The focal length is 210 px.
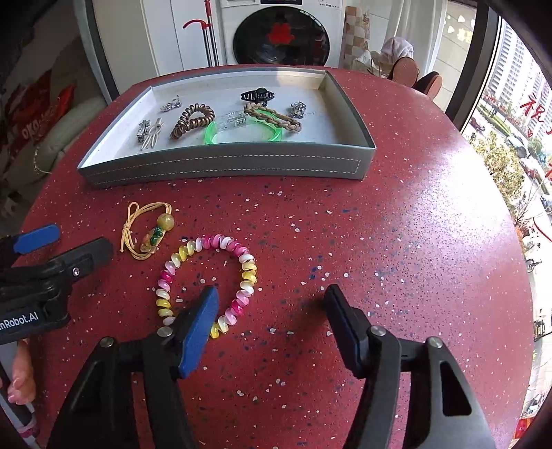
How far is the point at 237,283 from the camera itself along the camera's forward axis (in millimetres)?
130

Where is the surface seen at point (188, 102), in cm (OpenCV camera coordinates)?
(-11.9, -19.5, 25.0)

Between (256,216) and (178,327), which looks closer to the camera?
(178,327)

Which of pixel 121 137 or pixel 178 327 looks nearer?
pixel 178 327

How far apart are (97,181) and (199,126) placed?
5.03 inches

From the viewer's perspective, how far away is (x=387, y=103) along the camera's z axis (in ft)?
0.866

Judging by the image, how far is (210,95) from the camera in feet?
0.839

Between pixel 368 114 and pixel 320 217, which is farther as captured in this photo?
pixel 368 114

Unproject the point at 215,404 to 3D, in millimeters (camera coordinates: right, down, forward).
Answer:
(-32, 99, 92)

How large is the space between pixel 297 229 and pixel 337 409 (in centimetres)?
12.4

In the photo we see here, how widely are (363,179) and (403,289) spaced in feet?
0.330

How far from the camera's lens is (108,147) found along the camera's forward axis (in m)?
0.192

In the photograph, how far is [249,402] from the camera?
94mm

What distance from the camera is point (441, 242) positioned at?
0.140 metres

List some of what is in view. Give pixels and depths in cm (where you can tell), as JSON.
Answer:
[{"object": "green bangle", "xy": [241, 133]}, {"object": "beaded bracelet", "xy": [206, 280]}, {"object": "grey tray", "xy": [224, 162], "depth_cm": 15.7}, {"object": "yellow cord bracelet", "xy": [147, 229]}]

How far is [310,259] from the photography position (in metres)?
0.137

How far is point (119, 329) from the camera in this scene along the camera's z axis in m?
0.111

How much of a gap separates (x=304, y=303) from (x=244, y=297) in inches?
1.44
